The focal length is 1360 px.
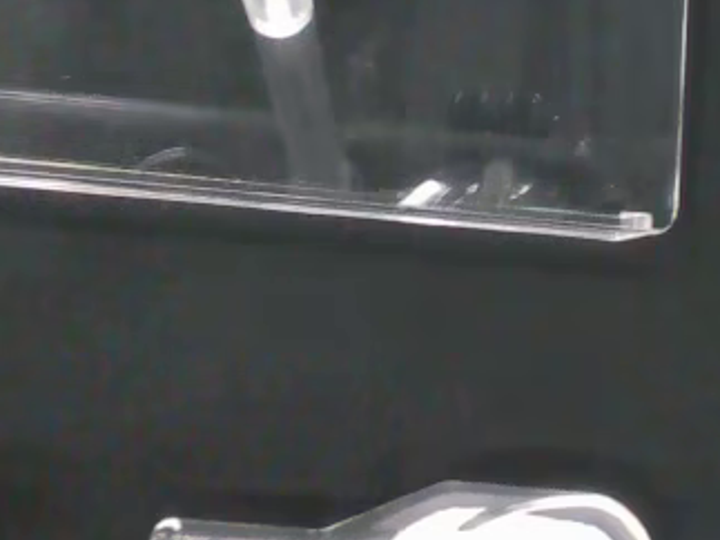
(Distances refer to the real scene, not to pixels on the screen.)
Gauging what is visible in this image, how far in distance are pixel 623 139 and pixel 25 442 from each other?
153 mm

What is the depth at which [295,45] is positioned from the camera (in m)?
0.333

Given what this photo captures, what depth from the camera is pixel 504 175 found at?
322 mm

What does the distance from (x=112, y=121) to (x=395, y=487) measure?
0.110m

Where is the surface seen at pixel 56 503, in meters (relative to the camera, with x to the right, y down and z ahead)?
(-0.065, 0.050, 0.309)

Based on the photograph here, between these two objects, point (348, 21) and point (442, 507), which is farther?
point (348, 21)

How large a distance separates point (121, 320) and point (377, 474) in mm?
68

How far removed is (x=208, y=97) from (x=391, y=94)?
4.4 centimetres

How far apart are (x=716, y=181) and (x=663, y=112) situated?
2.1cm

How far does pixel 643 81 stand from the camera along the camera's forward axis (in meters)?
0.326

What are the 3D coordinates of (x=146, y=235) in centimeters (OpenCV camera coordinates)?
(-4.9, -0.8, 32.3)

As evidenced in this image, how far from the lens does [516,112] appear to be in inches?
12.82

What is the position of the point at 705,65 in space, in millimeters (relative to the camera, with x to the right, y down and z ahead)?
(85, -50, 327)

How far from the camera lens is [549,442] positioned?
0.306 metres

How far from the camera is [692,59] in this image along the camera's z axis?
328mm

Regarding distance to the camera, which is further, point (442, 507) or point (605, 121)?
point (605, 121)

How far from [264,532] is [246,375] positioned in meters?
0.035

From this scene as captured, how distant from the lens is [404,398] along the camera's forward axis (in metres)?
0.310

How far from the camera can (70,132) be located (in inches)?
13.02

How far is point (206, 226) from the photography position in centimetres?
32.3

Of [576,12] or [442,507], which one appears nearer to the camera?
[442,507]
